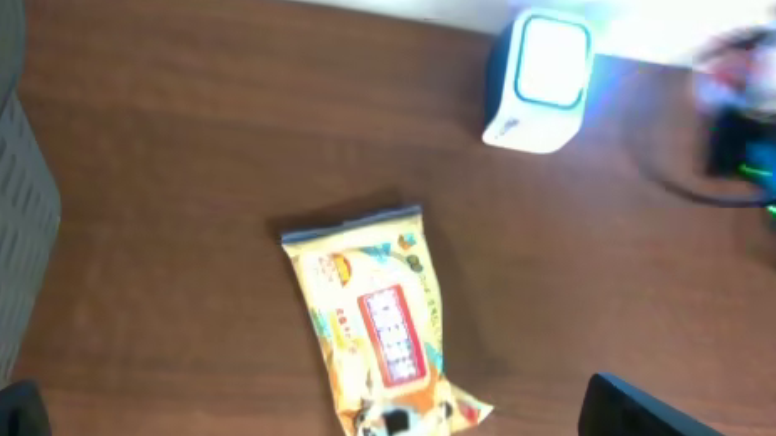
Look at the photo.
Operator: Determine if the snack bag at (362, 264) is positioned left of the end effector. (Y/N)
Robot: N
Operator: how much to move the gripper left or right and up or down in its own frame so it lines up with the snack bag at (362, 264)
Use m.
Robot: right: 0.039 metres; down: 0.186 metres
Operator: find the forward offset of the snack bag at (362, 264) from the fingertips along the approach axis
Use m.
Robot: about 0.357 metres
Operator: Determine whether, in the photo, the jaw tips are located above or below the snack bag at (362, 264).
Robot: below
